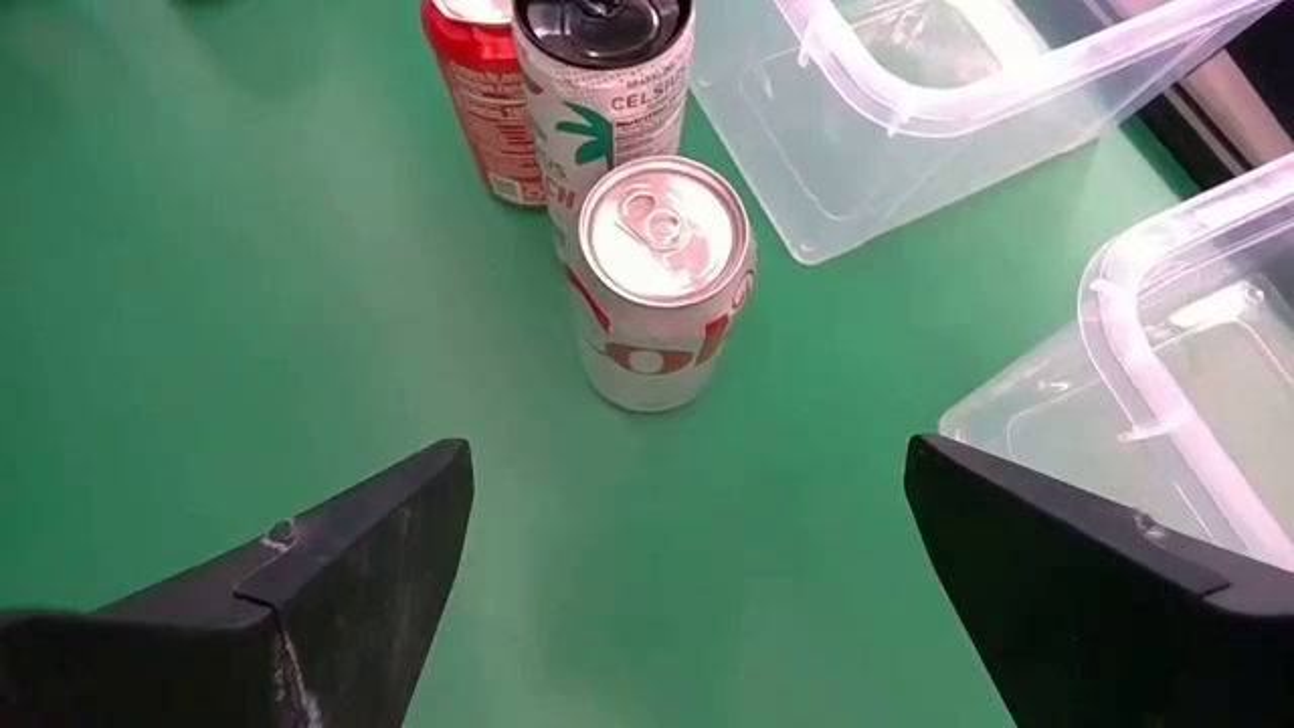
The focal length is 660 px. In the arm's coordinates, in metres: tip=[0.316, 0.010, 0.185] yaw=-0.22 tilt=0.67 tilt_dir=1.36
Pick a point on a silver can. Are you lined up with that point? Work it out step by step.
Silver can: at (658, 274)
Spot straight below the gripper: (674, 540)
Error right in the picture ≈ -0.009 m
Error up in the picture ≈ 0.075 m
Picture right, in the arm's axes = (cos(yaw), sin(yaw)) = (cos(-0.22), sin(-0.22)) = (0.976, -0.218)
Picture up, in the arm's axes = (-sin(yaw), cos(yaw)) = (0.218, 0.976)
Move = error right * picture right + error up * picture up = -0.009 * (0.976, -0.218) + 0.075 * (0.218, 0.976) = (0.008, 0.075) m
Goal = tip + move = (0.316, 0.010) + (0.008, 0.075) = (0.324, 0.085) m
Distance to move = sqrt(0.008^2 + 0.075^2) = 0.075 m
Lined up (within 0.02 m)? 0.075 >= 0.02, so no
